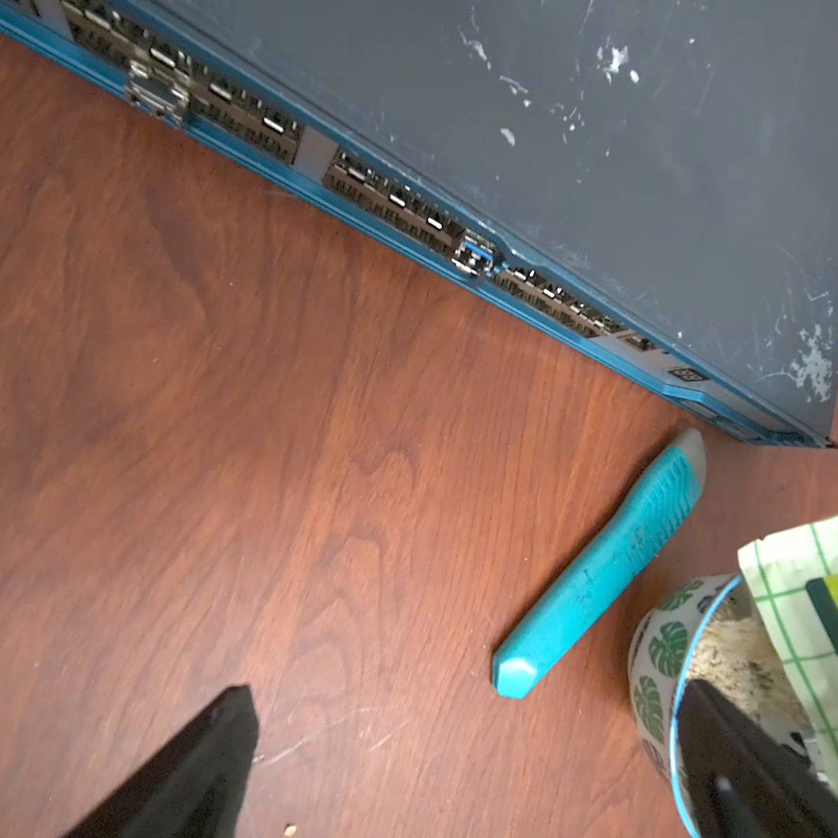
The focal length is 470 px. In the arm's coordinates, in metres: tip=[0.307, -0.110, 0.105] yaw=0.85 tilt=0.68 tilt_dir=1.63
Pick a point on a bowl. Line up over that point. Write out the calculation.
Bowl: at (663, 653)
Going straight down, the gripper lands at: (349, 574)
Offset right in the image ~ 0.126 m
Offset up in the image ~ -0.041 m
Image right, in the arm's axes = (cos(yaw), sin(yaw)) = (cos(0.85), sin(0.85)) = (0.660, 0.751)
Image up, in the arm's axes = (-sin(yaw), cos(yaw)) = (-0.751, 0.660)
Move = offset right * image right + offset up * image up = 0.126 * (0.660, 0.751) + (-0.041) * (-0.751, 0.660) = (0.114, 0.068) m
Goal = tip + move = (0.307, -0.110) + (0.114, 0.068) = (0.421, -0.042) m
Length of the move = sqrt(0.114**2 + 0.068**2) = 0.133 m
Lined up already (within 0.02 m)? 0.133 >= 0.02, so no
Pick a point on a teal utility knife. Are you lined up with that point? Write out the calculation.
Teal utility knife: at (602, 573)
Going straight down, the gripper lands at: (349, 574)
Offset right in the image ~ 0.113 m
Offset up in the image ~ -0.012 m
Image right, in the arm's axes = (cos(yaw), sin(yaw)) = (cos(0.85), sin(0.85)) = (0.660, 0.751)
Image up, in the arm's axes = (-sin(yaw), cos(yaw)) = (-0.751, 0.660)
Move = offset right * image right + offset up * image up = 0.113 * (0.660, 0.751) + (-0.012) * (-0.751, 0.660) = (0.084, 0.077) m
Goal = tip + move = (0.307, -0.110) + (0.084, 0.077) = (0.391, -0.033) m
Length of the move = sqrt(0.084**2 + 0.077**2) = 0.114 m
Lined up (within 0.02 m)? 0.114 >= 0.02, so no
